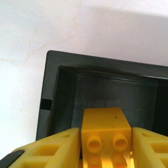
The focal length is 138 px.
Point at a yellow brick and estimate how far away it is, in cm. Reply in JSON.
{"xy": [103, 120], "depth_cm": 9.1}
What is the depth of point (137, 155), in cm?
7.7
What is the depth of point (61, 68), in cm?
9.4
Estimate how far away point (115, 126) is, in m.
0.082
